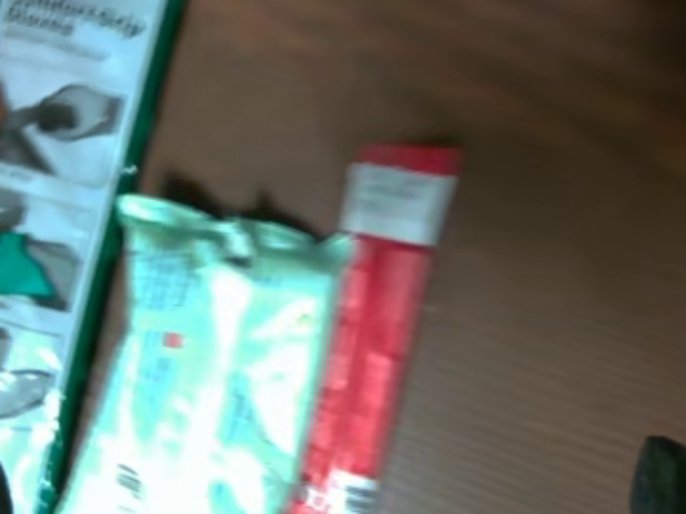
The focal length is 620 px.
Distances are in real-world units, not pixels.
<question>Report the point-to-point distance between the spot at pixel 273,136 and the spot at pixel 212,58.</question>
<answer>3.8 centimeters</answer>
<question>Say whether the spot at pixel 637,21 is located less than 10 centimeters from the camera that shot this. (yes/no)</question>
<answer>No</answer>
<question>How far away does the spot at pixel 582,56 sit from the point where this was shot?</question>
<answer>22.1 centimeters</answer>
